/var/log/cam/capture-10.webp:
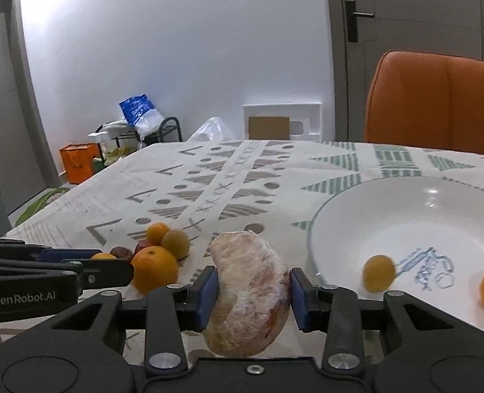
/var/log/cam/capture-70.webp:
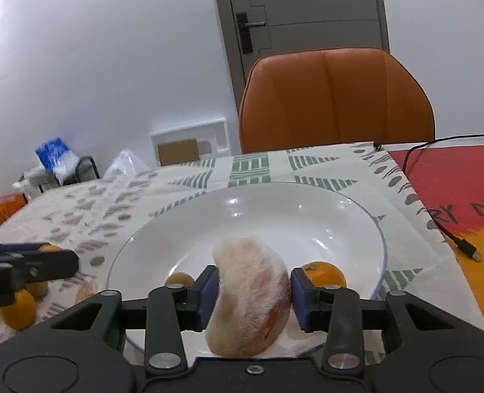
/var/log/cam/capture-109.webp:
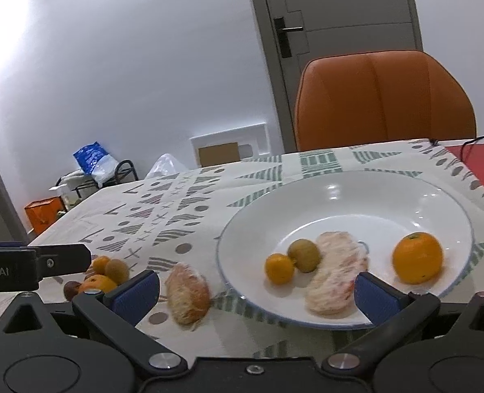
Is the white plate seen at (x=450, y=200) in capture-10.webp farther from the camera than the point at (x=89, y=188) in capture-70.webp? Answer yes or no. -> No.
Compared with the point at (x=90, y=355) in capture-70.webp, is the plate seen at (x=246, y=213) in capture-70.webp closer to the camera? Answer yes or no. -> No.
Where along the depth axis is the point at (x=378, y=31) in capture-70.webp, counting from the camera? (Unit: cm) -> Approximately 134.1 cm.
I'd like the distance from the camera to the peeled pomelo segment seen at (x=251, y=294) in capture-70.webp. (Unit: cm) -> Approximately 12.0 cm.
